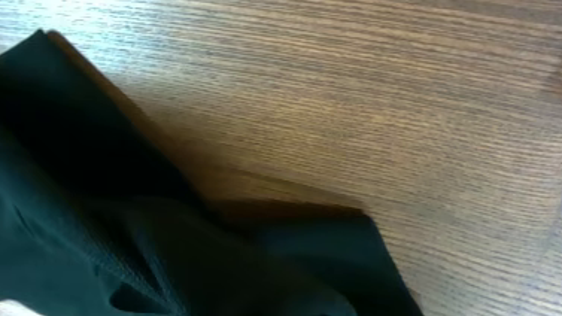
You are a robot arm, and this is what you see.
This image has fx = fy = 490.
**Question:** What's the distance to the spot at pixel <29, 32> from the camera position?
1) 1024 mm
2) 270 mm
3) 526 mm
**Answer:** 2) 270 mm

**Question:** From the camera, how far is the spot at pixel <360, 43>?
1) 419 mm
2) 238 mm
**Answer:** 2) 238 mm

**Question:** Along the viewing direction, how far away is the spot at pixel <541, 91>?
1) 25 mm
2) 110 mm
3) 53 mm
4) 228 mm
**Answer:** 4) 228 mm

